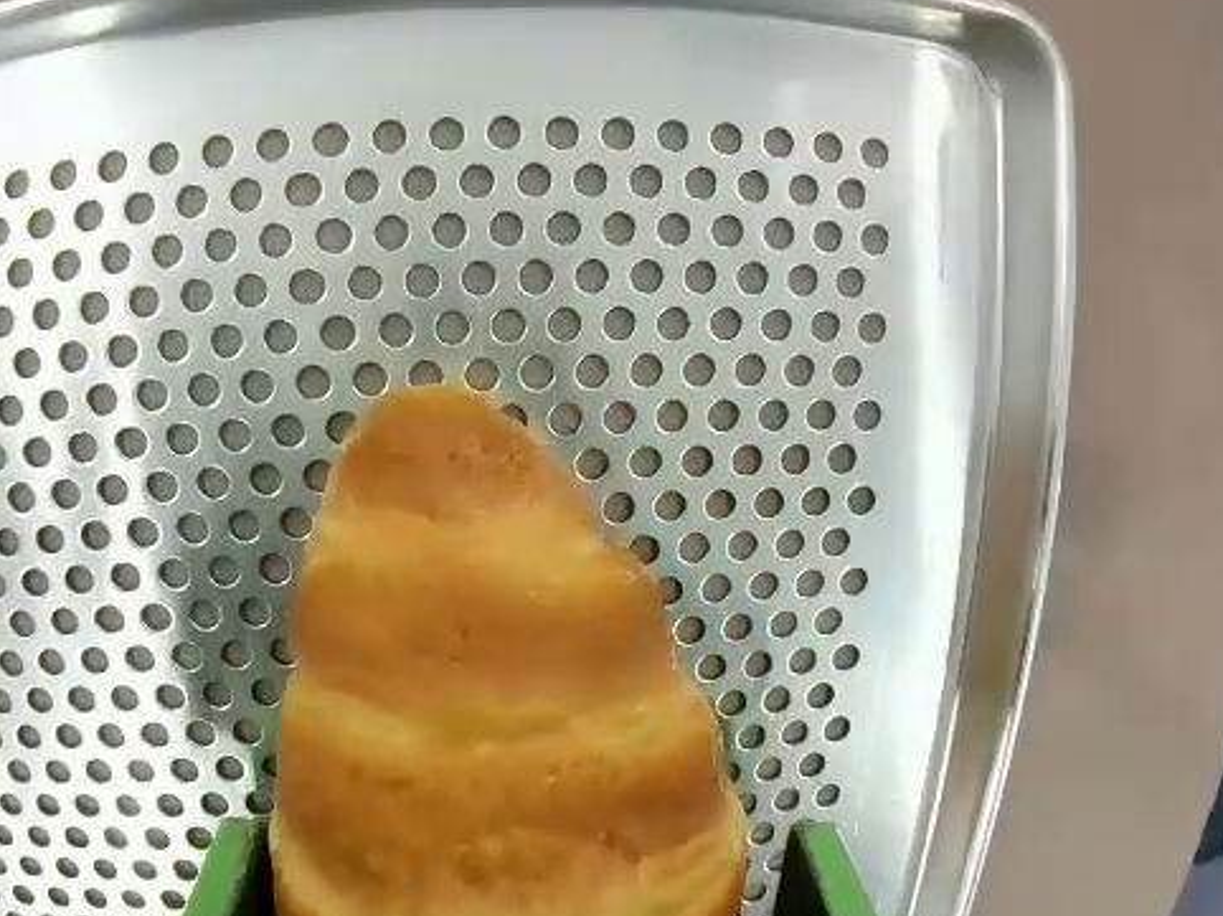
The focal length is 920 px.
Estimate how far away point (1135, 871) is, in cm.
18.0
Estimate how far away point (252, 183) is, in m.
0.120
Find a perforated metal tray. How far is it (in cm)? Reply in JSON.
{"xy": [77, 265], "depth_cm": 12.1}
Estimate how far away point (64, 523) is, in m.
0.132
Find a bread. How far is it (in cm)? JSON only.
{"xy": [511, 828], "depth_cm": 10.6}
